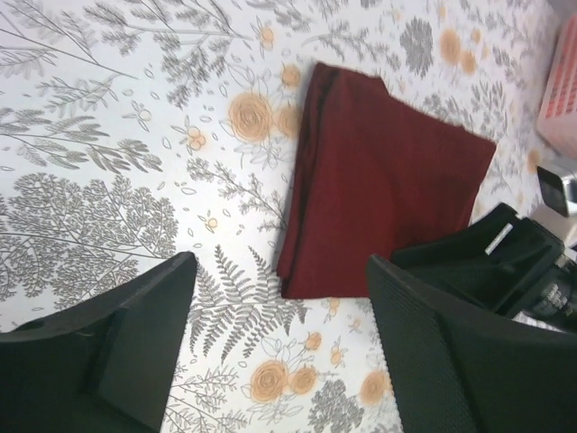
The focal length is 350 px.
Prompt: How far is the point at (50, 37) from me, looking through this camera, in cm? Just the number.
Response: 21.7

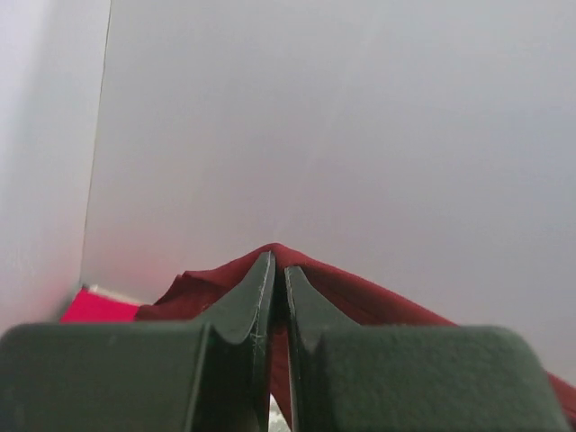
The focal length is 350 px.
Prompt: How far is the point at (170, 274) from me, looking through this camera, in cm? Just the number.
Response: 79.4

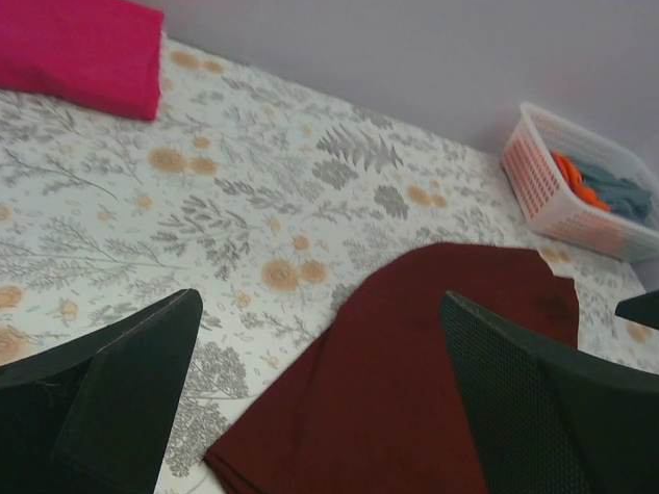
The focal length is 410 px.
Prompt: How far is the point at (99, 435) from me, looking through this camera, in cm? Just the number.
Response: 8.3

